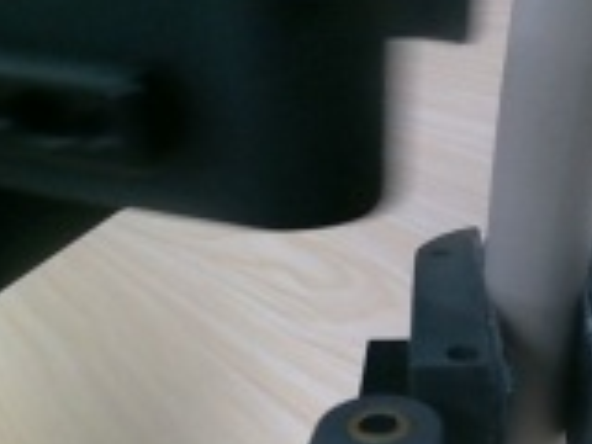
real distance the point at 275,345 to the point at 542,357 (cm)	28
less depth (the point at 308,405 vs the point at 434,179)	point at 308,405
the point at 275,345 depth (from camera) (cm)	35
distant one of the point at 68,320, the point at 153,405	point at 68,320
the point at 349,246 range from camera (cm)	39
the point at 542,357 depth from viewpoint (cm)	8
